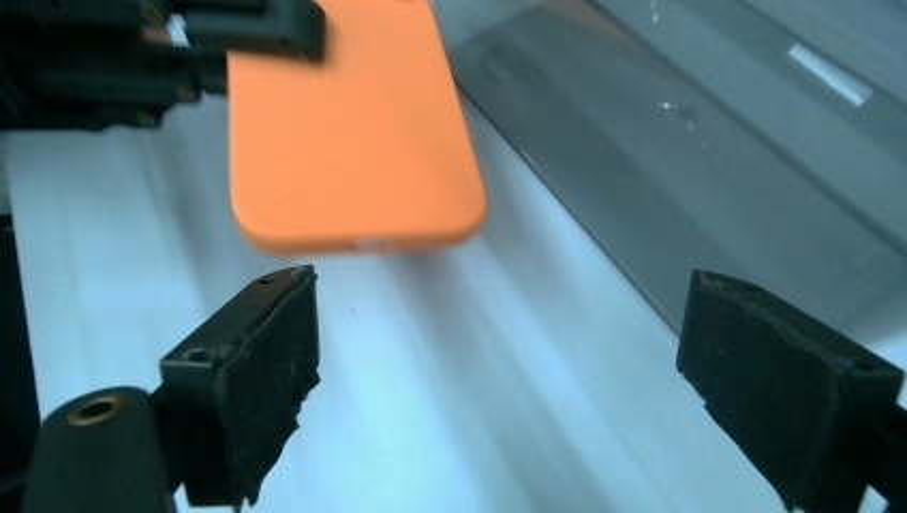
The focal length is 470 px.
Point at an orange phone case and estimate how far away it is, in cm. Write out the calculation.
Position in the image: (358, 178)
Edges: (229, 129), (462, 121)
Size in the image = √((462 − 229)² + (129 − 121)²) = 233 px
Physical size ≈ 7.0 cm
Depth = focal length × physical size ÷ size in the image = 470 × 7.0 ÷ 233 = 14.1 cm
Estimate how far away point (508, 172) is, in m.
0.221
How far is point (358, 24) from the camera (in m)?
0.157
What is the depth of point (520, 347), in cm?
18.3
